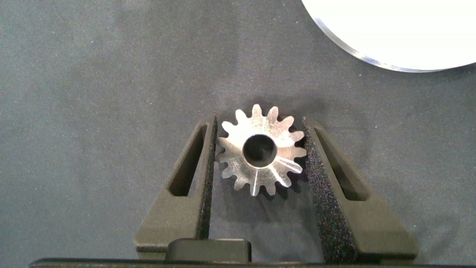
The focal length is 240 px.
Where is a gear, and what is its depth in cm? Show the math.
Position in the image: (262, 152)
Edges: (224, 148), (306, 152)
Size in pixels = √((306 - 224)² + (152 - 148)²) = 82 px
Physical size ≈ 3.9 cm
Depth = focal length × physical size / size in pixels = 240 × 3.9 / 82 = 11.4 cm
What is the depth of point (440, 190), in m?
0.13
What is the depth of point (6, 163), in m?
0.14
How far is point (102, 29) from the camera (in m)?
0.13
